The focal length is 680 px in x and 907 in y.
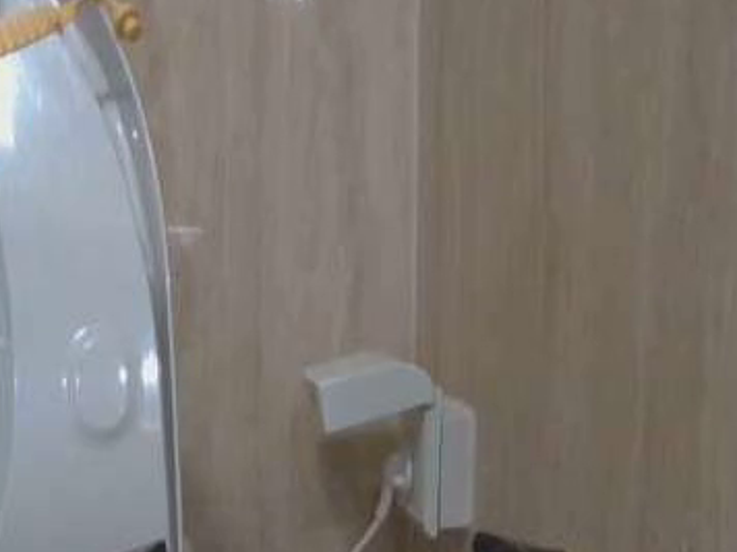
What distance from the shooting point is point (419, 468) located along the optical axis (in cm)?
65.5

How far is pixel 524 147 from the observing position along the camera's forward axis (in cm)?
68.6

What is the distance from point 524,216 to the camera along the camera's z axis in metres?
0.671

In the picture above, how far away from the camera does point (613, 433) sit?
21.46 inches

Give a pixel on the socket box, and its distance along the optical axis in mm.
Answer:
[406, 441], 681 mm

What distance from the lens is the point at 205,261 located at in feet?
2.302

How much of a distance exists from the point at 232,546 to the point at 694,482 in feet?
1.429

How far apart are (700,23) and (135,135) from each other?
0.368m

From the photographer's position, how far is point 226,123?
2.374 feet

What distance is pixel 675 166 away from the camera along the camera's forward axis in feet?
1.611

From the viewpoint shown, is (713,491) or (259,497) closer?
(713,491)

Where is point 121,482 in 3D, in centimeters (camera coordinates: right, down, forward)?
(-12.9, 8.0, 33.1)

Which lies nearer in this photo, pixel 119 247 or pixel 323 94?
pixel 119 247

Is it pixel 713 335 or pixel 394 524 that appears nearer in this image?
pixel 713 335

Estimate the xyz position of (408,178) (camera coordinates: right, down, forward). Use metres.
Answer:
(0.043, -0.081, 0.782)

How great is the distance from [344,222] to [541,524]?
0.315 m

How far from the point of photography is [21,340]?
1.110 feet

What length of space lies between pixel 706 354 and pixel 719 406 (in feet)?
0.088
